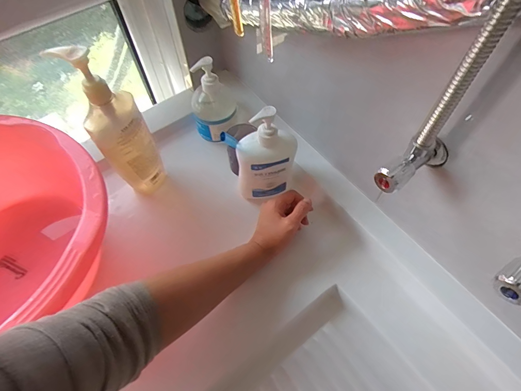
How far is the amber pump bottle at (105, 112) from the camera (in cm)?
48.0
